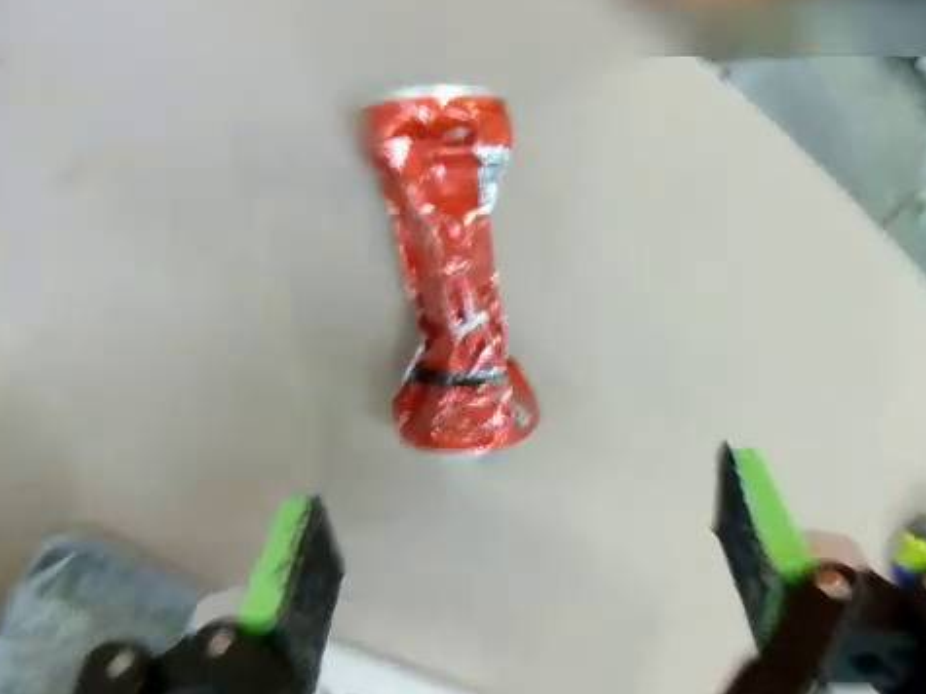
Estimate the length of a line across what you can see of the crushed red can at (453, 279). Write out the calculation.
Actual size ≈ 11.8 cm
Endpoints: (433, 87), (472, 453)
Size in the image = √((472 - 433)² + (453 - 87)²) = 368 px
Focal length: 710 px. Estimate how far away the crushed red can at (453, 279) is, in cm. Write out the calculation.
Depth = focal length · actual size / size in the image = 710 · 11.8 / 368 = 22.8 cm
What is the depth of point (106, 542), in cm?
22.5
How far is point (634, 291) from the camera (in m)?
0.298
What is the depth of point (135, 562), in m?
0.226
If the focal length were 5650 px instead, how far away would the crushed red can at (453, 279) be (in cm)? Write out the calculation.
Depth = focal length · actual size / size in the image = 5650 · 11.8 / 368 = 181.2 cm
